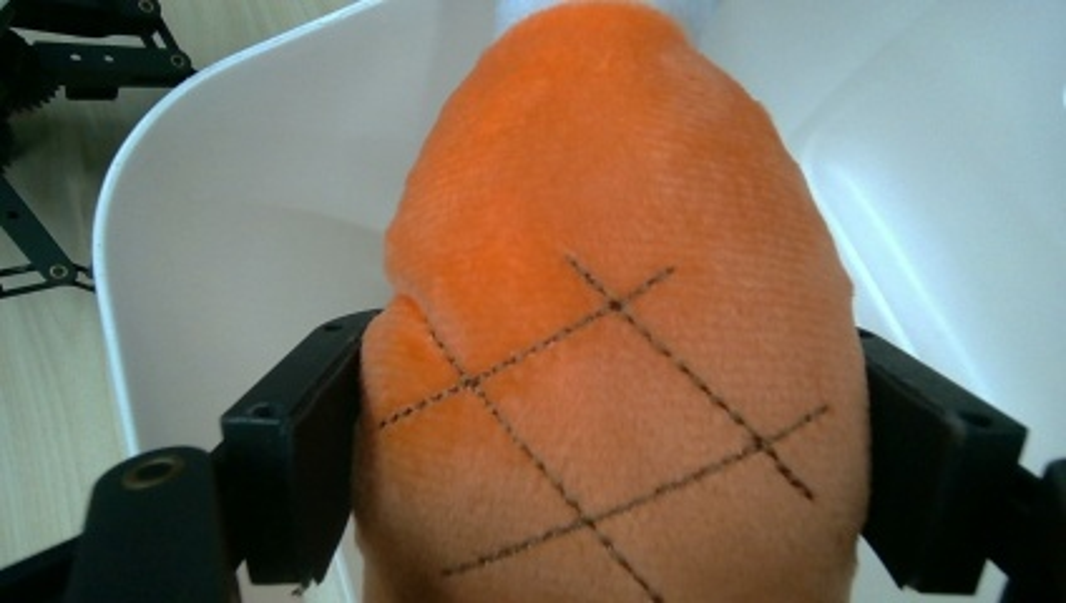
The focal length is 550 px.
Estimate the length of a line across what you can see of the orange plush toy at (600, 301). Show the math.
Physical size ≈ 6.3 cm
Edges: (390, 301), (851, 301)
Size in the image = 851 - 390 = 461 px
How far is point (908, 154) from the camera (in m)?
0.214
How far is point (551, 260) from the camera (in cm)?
6.9
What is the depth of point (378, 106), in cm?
13.1
